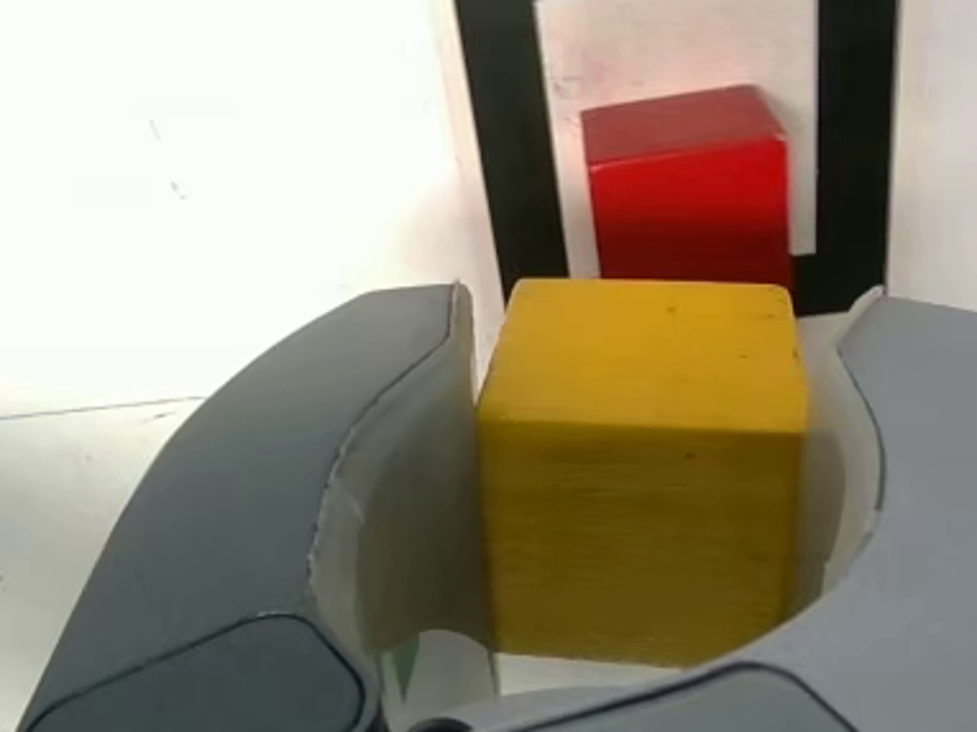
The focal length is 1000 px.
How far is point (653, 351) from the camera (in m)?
0.13
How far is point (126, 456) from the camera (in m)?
0.30
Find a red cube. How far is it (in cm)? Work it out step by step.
Pixel: (689, 170)
Edge pixels: (592, 193), (786, 185)
Apparent span = √((786 − 592)² + (193 − 185)²) = 194 px
True span ≈ 3.9 cm
Depth = focal length × true span ÷ apparent span = 1000 × 3.9 ÷ 194 = 20.1 cm
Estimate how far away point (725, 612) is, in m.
0.12
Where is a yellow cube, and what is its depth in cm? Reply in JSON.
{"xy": [643, 405], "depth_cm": 12.0}
